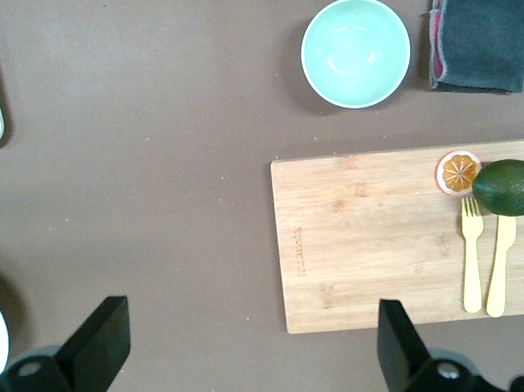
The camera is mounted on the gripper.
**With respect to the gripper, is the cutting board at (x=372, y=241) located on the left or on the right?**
right

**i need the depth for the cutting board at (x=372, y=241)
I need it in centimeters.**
54.6 centimeters

